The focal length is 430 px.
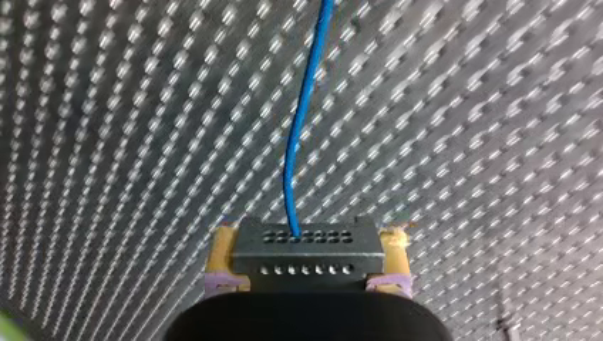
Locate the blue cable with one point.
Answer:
[297, 127]

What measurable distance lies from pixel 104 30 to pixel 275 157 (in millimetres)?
124

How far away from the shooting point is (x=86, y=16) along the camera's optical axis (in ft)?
0.789

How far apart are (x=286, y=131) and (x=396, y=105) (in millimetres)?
69

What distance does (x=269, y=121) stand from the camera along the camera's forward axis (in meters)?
0.267

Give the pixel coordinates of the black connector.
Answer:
(306,250)

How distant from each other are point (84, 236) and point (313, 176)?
22.4 cm

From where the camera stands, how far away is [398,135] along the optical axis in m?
0.258

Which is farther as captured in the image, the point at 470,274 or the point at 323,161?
the point at 470,274

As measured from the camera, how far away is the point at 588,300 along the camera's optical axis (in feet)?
1.075

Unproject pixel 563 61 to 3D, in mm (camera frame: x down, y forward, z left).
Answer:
(-60, 214, -130)

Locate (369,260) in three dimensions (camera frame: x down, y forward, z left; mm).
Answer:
(21, 113, -17)

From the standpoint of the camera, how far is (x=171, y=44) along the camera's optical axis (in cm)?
24.3

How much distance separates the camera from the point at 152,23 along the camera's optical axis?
0.777 feet

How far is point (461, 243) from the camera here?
309mm

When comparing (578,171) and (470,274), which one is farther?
(470,274)

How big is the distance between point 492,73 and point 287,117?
11.6 centimetres

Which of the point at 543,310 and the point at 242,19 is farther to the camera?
the point at 543,310

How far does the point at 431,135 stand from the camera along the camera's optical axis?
255 mm
